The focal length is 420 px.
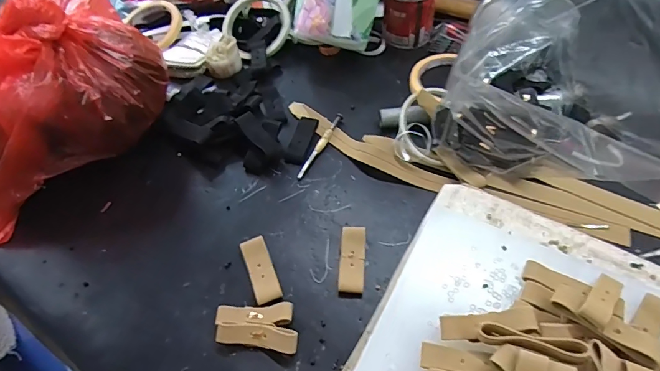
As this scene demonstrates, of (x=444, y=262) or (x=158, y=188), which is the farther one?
(x=158, y=188)

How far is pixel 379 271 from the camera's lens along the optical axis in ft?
1.171

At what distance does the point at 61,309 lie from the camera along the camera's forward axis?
34.9 centimetres

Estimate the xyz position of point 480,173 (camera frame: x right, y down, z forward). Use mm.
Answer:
(146, -12, 404)

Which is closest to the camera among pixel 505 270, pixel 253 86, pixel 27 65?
pixel 505 270

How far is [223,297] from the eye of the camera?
350mm

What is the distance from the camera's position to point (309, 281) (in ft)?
1.168

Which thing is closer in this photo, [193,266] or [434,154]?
[193,266]

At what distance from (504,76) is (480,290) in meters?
0.256

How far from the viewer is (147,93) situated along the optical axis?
16.25 inches

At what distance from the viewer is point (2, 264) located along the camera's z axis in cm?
38.1

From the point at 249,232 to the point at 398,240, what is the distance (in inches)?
5.34

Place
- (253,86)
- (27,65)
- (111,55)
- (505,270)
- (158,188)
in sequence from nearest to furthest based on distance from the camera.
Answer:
(505,270), (27,65), (111,55), (158,188), (253,86)

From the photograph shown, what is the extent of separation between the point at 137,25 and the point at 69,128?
245 mm

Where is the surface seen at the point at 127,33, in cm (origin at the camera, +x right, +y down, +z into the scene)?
(-19.3, -14.5, 39.8)

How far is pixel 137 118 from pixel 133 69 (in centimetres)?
4.8

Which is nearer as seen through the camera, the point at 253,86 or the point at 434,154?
the point at 434,154

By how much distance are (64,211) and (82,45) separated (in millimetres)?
160

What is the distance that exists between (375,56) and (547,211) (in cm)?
28.3

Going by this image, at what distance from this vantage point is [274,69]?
20.77 inches

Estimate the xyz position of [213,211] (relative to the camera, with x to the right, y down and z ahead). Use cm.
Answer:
(-11.3, 2.5, 40.4)

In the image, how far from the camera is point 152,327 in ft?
1.103

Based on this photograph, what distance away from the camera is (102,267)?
37.5 cm
